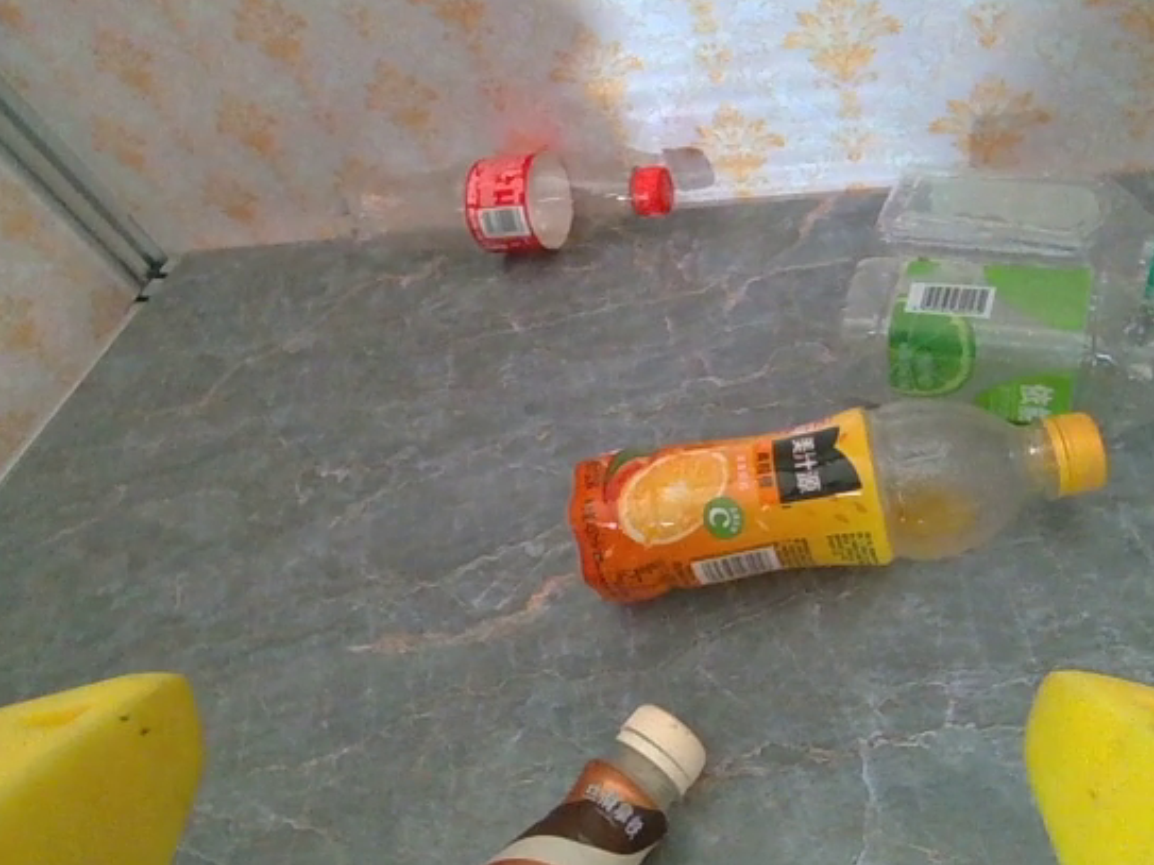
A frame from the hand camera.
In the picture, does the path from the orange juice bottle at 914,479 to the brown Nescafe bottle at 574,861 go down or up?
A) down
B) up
A)
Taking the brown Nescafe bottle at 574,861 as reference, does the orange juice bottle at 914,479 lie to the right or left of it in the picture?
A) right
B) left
A)
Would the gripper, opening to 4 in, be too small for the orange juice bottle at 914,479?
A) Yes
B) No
B)
